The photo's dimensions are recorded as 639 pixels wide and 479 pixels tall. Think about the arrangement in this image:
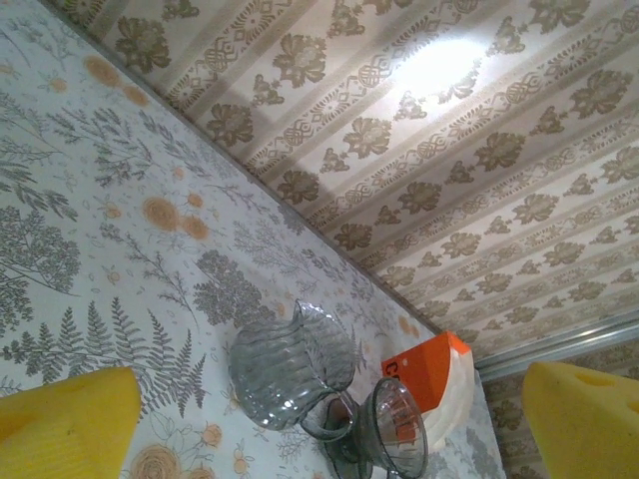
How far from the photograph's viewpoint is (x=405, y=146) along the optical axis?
0.567 meters

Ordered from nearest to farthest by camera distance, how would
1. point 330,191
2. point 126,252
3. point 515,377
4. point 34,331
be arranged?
point 34,331 → point 126,252 → point 330,191 → point 515,377

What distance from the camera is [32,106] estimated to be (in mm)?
347

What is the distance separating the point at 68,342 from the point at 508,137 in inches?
22.48

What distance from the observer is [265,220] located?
0.545m

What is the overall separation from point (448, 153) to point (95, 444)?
1.880 feet

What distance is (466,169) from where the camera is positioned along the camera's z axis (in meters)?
0.591

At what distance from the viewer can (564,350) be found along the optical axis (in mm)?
883

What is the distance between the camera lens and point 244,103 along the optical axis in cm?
52.8

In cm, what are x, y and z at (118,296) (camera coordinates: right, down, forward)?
(-17.4, 4.8, 32.8)

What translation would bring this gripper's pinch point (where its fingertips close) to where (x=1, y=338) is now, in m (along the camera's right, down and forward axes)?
(-0.213, 0.031, 0.159)

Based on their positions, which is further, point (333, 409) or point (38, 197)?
point (333, 409)

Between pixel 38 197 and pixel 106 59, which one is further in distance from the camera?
pixel 106 59

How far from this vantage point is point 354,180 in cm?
61.1

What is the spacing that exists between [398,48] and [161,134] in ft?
1.004

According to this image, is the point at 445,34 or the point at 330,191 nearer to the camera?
the point at 445,34

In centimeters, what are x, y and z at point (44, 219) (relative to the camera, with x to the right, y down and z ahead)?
(-22.4, -1.7, 31.0)

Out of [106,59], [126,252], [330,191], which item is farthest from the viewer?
[330,191]

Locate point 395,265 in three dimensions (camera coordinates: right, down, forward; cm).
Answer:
(14.0, 4.9, 74.7)

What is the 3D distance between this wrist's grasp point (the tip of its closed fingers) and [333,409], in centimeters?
39.7

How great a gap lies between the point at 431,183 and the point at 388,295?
0.250m

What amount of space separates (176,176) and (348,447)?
0.366 meters

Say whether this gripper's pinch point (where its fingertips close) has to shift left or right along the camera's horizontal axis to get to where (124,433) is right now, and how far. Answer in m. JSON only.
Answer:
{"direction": "left", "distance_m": 0.047}

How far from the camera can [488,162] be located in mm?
581

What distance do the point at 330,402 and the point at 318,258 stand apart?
22.0 cm

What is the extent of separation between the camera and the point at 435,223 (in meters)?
0.669

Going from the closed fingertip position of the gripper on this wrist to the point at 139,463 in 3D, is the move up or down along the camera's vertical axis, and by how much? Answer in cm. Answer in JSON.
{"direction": "down", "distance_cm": 12.9}
